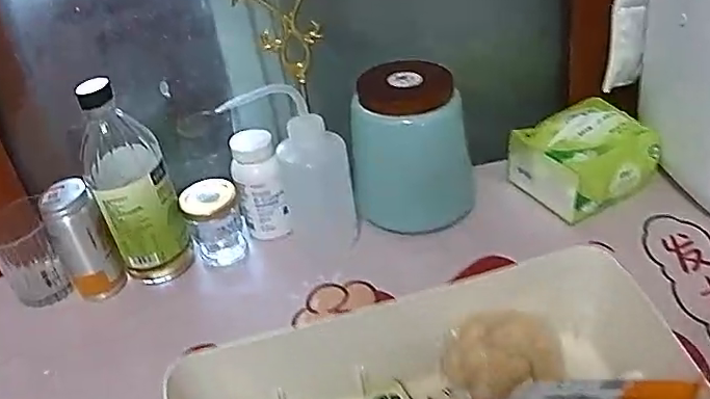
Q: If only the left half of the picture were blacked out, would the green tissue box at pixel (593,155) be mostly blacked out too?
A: no
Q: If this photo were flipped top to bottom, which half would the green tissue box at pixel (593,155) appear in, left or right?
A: right
